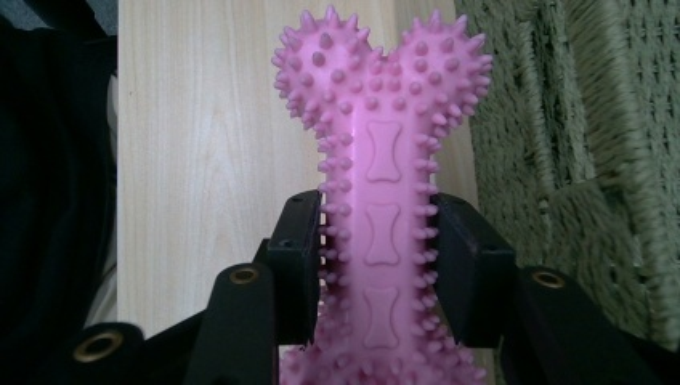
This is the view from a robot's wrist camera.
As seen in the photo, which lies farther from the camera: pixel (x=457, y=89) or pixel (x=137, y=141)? pixel (x=137, y=141)
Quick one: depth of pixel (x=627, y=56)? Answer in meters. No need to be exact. 0.11
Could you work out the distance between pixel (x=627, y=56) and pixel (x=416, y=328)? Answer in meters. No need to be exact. 0.11
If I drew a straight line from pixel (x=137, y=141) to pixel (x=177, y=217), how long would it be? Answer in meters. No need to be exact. 0.06
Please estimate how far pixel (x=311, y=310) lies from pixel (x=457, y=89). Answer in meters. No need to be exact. 0.06
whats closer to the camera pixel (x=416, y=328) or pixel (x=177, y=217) pixel (x=416, y=328)
